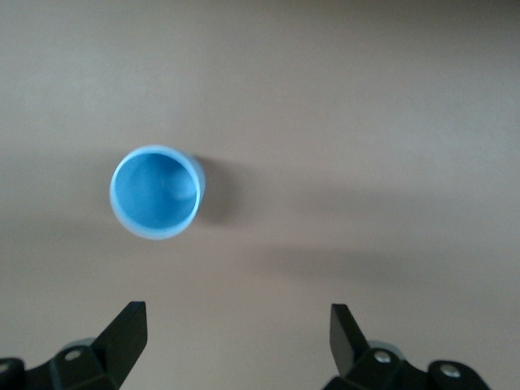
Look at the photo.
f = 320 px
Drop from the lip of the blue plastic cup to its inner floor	4.1 in
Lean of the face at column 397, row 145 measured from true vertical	90 degrees
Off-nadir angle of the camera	10 degrees
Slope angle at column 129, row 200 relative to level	84 degrees
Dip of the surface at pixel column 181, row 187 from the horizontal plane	3 degrees
